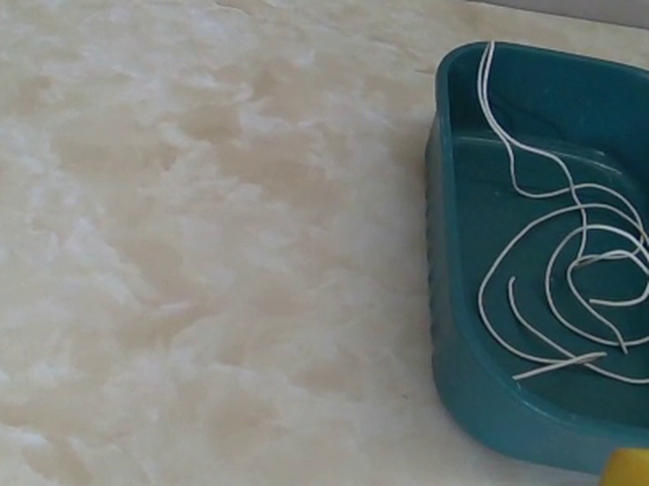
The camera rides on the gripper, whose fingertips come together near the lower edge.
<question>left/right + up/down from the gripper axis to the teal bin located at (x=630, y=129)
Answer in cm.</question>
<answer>21.6 right and 3.4 down</answer>
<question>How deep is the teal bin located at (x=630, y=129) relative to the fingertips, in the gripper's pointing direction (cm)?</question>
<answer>31.5</answer>
